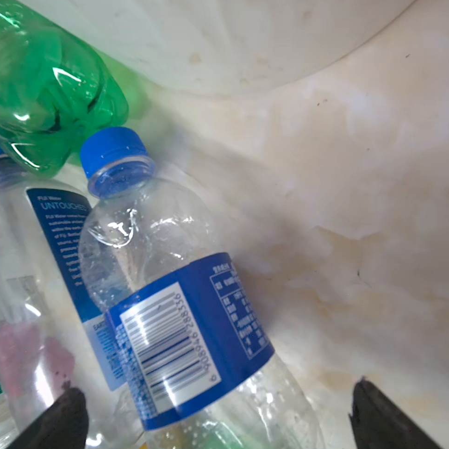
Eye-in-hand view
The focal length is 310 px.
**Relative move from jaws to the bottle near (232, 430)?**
Right 0.6 centimetres / down 1.3 centimetres / back 0.1 centimetres.

